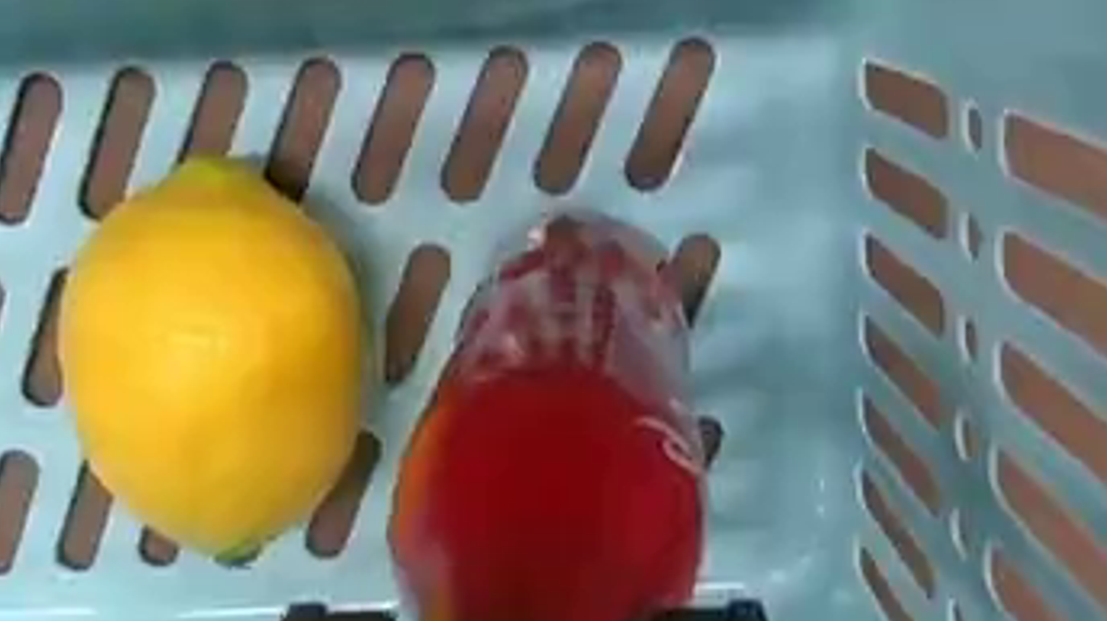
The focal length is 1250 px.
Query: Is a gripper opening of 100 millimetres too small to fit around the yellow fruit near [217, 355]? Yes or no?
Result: No
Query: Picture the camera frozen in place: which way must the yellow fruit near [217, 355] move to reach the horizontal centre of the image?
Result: right
